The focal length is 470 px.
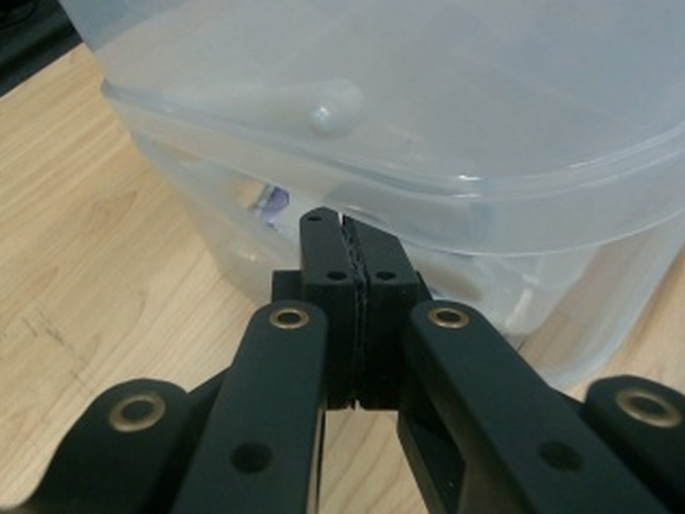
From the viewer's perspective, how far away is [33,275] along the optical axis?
0.26 metres

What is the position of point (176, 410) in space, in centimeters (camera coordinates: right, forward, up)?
(-2.2, 5.9, -2.0)

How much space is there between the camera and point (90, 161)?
12.29 inches

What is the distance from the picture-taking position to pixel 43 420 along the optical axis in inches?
8.46

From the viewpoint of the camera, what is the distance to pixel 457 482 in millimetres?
71

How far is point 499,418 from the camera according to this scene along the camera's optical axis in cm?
5.7

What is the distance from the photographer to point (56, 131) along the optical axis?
33.2 cm

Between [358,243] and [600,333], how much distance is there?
6.81 inches

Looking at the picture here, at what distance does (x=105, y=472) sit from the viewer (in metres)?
0.05

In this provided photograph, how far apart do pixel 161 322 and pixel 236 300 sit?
0.04m

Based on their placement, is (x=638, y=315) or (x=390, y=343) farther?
(x=638, y=315)

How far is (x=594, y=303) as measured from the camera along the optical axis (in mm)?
232

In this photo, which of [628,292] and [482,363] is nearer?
[482,363]

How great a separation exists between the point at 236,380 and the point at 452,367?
0.098 ft

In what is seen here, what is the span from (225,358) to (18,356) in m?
0.11

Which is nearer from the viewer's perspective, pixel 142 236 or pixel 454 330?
pixel 454 330

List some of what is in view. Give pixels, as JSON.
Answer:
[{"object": "box wall", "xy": [452, 106]}]

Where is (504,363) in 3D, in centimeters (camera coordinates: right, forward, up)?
(2.3, 6.7, -1.5)
